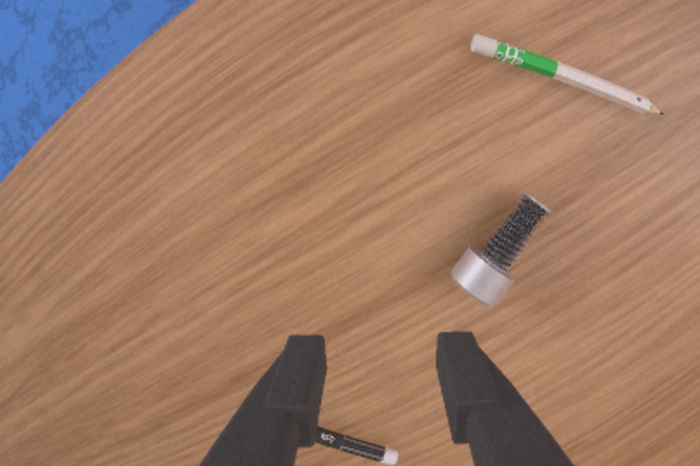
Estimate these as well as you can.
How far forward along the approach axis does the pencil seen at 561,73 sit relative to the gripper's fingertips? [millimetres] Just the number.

138

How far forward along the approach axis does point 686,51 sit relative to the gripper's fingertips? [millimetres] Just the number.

150

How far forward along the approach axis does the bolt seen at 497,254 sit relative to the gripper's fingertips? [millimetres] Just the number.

129

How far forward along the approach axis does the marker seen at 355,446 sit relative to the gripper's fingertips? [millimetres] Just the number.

142

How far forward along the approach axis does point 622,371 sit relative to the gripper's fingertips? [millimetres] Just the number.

156

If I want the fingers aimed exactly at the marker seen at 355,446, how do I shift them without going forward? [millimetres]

left by 16 / down by 156

